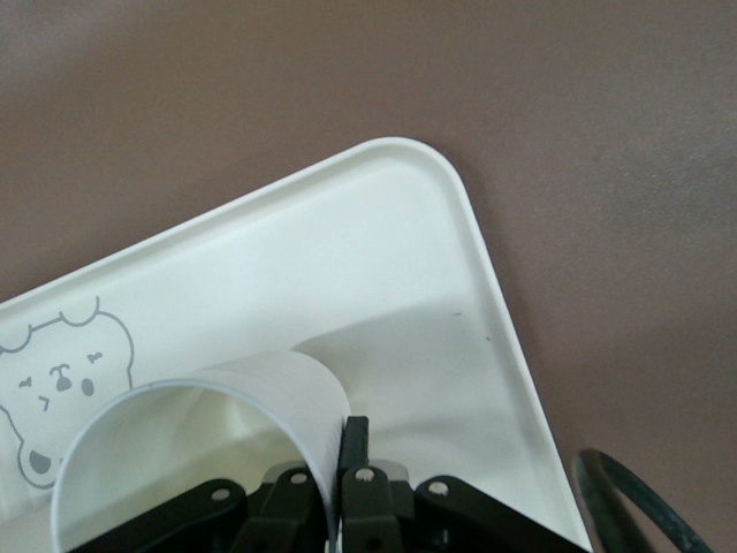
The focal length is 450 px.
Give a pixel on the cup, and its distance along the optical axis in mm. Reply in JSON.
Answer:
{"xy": [220, 432], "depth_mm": 183}

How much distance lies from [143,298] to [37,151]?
0.111 metres

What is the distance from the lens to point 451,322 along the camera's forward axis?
190 millimetres

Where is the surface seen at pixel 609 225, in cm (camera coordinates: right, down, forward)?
(9.5, -2.1, 17.7)

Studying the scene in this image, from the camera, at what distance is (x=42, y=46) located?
0.249 m

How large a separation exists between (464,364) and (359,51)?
0.485 feet

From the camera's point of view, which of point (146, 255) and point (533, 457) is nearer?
point (533, 457)

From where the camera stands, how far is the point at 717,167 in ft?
0.549

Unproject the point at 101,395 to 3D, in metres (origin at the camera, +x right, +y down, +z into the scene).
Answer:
(-0.147, 0.064, 0.242)

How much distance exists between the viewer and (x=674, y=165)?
17.1 cm

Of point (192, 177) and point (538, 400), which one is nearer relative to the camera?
point (538, 400)

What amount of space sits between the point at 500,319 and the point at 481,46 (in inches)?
4.57

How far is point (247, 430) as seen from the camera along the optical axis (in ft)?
0.627

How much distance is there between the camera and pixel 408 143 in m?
0.186

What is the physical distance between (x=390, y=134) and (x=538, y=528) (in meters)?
0.160

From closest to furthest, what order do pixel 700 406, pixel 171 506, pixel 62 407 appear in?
pixel 171 506 → pixel 700 406 → pixel 62 407

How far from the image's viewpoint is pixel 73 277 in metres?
0.231

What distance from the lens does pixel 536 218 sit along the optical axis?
18.4 cm
